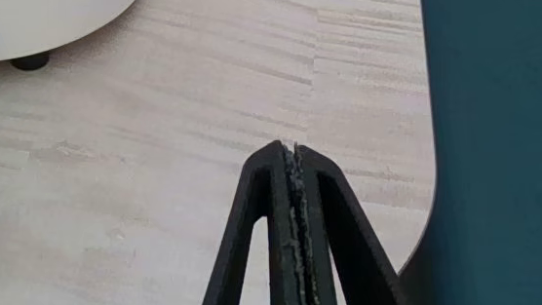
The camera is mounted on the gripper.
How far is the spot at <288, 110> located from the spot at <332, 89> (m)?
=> The distance is about 0.033 meters.
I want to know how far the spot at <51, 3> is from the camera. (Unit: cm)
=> 29.9 centimeters, roughly.
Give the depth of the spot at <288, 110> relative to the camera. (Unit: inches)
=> About 12.9 inches from the camera.
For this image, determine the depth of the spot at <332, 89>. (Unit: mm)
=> It's roughly 346 millimeters from the lens.
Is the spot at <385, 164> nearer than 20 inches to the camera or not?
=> Yes
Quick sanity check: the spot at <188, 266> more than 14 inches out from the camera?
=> No
